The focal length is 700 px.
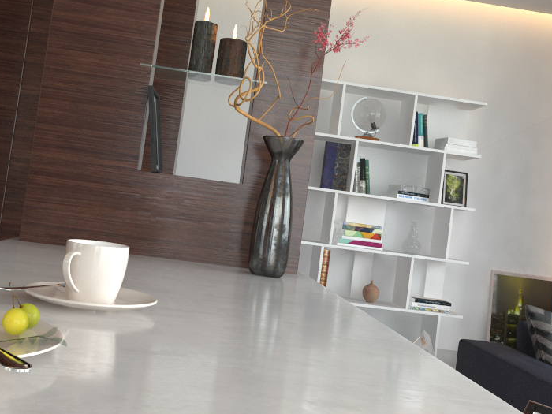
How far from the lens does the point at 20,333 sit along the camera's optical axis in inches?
25.9

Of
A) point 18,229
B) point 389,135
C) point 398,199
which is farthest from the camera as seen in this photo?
point 389,135

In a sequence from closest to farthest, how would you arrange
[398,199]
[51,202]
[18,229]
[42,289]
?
[42,289], [51,202], [18,229], [398,199]

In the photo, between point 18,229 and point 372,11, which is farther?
point 372,11

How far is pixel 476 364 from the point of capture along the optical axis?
2736 millimetres

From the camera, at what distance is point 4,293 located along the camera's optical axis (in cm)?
96

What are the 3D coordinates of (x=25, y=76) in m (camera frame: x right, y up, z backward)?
(-1.08, 0.56, -2.96)

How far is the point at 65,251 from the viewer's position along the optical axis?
0.94 meters

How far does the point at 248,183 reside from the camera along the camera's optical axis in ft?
6.04

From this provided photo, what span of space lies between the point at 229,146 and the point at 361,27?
1261mm

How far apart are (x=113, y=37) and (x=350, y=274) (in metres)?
3.39

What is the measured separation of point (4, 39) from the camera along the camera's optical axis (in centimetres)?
295

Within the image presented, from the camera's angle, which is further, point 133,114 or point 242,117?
point 242,117

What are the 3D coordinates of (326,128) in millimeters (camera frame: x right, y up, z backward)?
(351, 549, -4879)

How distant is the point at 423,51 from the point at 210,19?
11.0ft

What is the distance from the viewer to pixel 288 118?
171 cm

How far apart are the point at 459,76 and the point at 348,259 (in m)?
1.53

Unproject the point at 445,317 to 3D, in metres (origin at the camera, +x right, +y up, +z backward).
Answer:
(1.19, -0.78, -5.01)

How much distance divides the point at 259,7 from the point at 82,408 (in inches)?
180

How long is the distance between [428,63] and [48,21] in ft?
9.50

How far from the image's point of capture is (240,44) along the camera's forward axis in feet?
6.06

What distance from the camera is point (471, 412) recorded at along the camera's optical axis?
2.18 ft

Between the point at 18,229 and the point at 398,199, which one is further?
the point at 398,199
